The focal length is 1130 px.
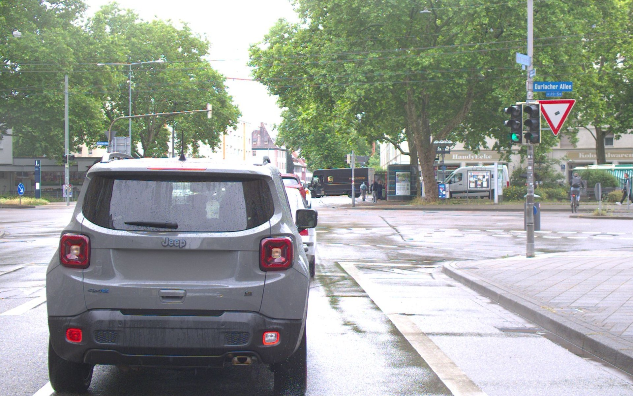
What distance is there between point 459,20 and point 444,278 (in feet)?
182

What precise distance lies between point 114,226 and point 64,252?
38 centimetres

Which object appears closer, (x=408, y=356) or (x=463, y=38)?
(x=408, y=356)

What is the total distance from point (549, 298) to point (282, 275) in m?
7.57

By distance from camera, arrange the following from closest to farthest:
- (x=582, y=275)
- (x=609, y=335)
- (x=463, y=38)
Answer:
(x=609, y=335)
(x=582, y=275)
(x=463, y=38)

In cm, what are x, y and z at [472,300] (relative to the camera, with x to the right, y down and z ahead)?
(211, 141, 1504)

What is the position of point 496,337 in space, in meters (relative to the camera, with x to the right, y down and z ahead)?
(1.85, 1.45, 11.47)

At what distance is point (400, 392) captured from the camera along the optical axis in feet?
26.9

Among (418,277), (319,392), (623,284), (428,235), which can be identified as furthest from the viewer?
(428,235)

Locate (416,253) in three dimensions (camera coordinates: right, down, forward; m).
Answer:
(2.24, 1.29, 24.78)

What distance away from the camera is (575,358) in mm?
10131

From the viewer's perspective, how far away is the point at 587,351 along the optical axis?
34.6 ft

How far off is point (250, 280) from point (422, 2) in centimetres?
5771

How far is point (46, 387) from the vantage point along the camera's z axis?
709 centimetres

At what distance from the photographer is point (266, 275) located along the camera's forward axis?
709cm

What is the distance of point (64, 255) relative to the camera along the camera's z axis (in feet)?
23.4

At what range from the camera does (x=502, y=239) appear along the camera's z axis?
28864 mm

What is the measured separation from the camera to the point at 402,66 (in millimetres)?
64208

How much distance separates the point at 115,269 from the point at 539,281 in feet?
33.2

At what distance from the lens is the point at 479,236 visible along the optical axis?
1187 inches

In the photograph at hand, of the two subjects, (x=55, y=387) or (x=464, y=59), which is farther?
(x=464, y=59)

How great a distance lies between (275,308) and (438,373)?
247 centimetres

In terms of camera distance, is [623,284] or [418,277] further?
[418,277]
